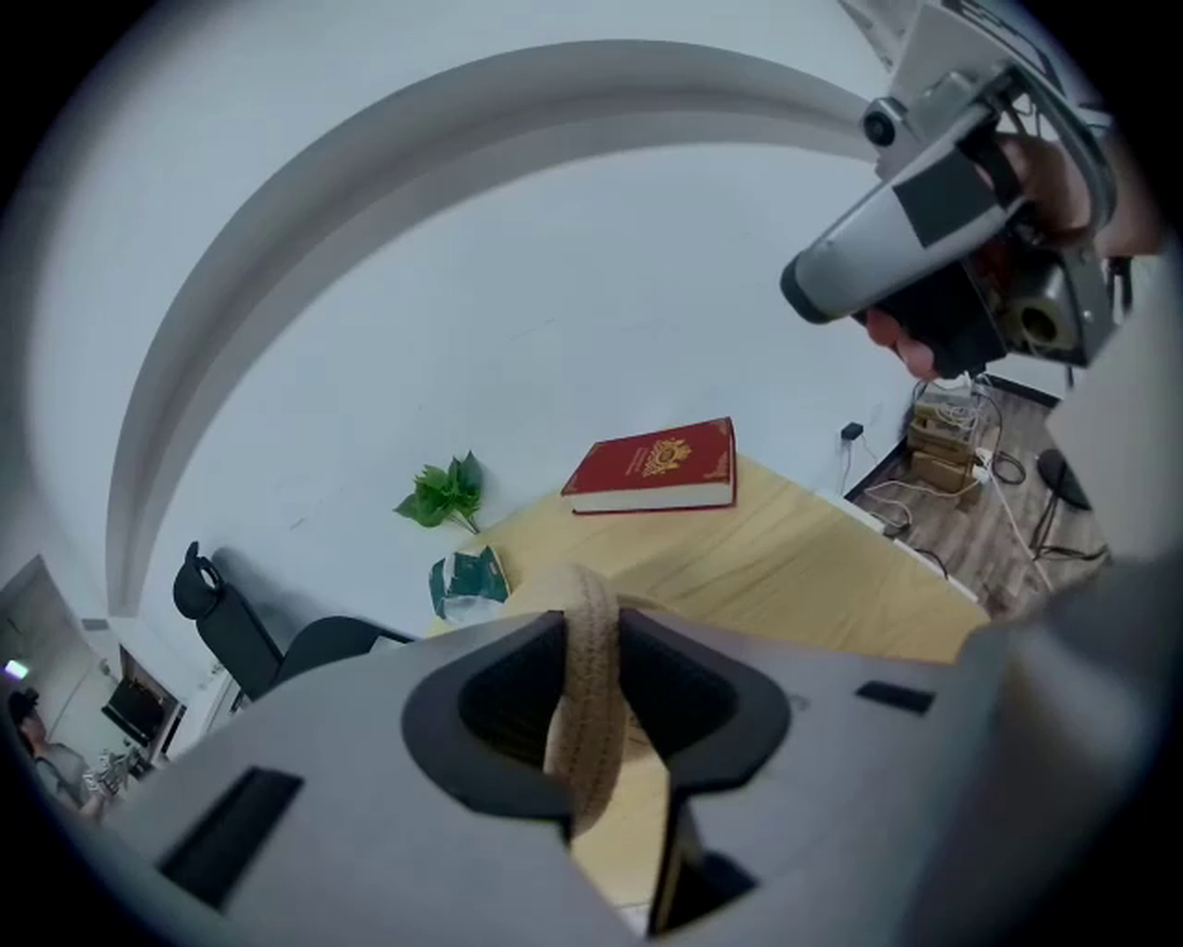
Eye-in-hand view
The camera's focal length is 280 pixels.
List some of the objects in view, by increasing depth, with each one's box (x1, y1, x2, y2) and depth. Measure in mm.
- green snack bag: [429, 546, 510, 625]; 365 mm
- red hardcover book: [562, 418, 736, 514]; 392 mm
- green leafy plant: [394, 451, 482, 535]; 498 mm

